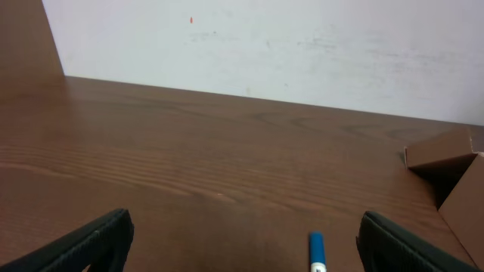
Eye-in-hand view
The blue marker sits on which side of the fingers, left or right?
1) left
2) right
2) right
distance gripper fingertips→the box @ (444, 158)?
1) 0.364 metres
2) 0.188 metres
1) 0.364 metres
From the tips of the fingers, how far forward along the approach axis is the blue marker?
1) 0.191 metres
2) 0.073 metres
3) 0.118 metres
3) 0.118 metres
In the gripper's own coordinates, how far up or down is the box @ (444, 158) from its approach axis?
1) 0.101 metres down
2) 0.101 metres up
1) 0.101 metres down
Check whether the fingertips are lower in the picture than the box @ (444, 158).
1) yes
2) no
1) yes
